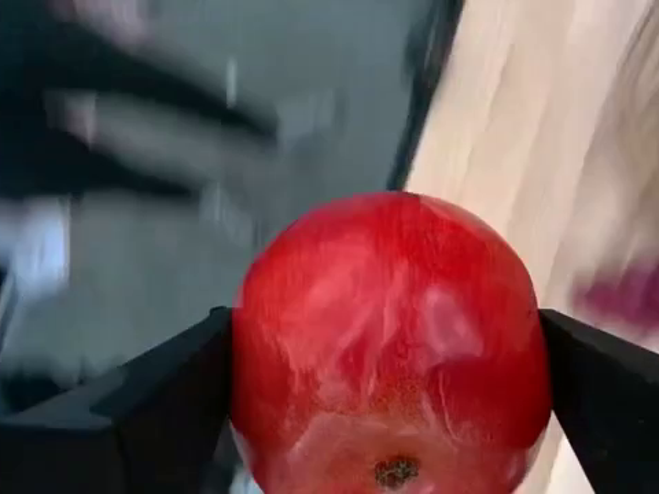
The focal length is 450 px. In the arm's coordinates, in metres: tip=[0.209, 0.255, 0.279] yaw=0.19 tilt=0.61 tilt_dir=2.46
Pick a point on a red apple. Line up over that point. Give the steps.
Red apple: pixel (394, 393)
Spot straight below the gripper: (392, 324)
Error right in the picture ≈ 0.010 m
Error up in the picture ≈ -0.010 m
Picture right, in the arm's axes = (cos(yaw), sin(yaw)) = (cos(0.19), sin(0.19)) = (0.982, 0.189)
Picture up, in the arm's axes = (-sin(yaw), cos(yaw)) = (-0.189, 0.982)
Move = error right × picture right + error up × picture up = 0.010 × (0.982, 0.189) + (-0.010) × (-0.189, 0.982) = (0.012, -0.008) m
New position = tip + move = (0.209, 0.255) + (0.012, -0.008) = (0.221, 0.247) m
Length of the move = √(0.012² + (-0.008)²) = 0.014 m
Lined up before moving (within 0.02 m)? 0.014 < 0.02, so yes
